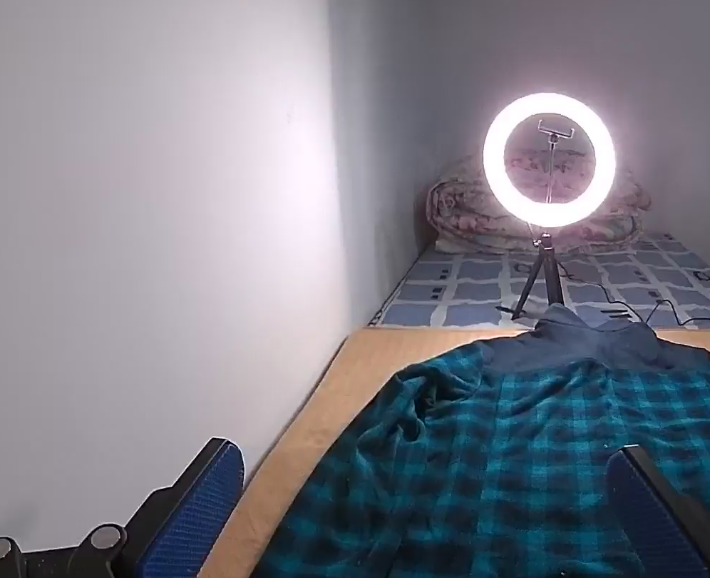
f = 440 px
Which object has the greater depth, point (323, 411) or point (541, 241)? Reply in plain English. Depth comparison of point (323, 411) and point (541, 241): the farther is point (541, 241).
Give the depth of point (222, 64) relative to the camera. Reply in plain English. Along the camera's viewing axis, point (222, 64) is 0.497 m out.
What is the distance between the camera and point (525, 362)? Reply in plain English. The estimated depth of point (525, 362) from the camera is 0.725 m.
Along the viewing direction, how far away is point (489, 270)? Reply in plain English. The depth of point (489, 270) is 1.217 m.
Is point (559, 379) nearer the camera than point (577, 53) is? True or false? true
Not the pixel distance, the real one: how far is point (525, 362) from point (222, 64)? Reply in plain English. The actual distance between point (525, 362) and point (222, 64) is close to 0.672 m.
I'd like to know the distance between point (323, 411) and point (541, 241). Reply in plain English. The 3D distance between point (323, 411) and point (541, 241) comes to 0.516 m.
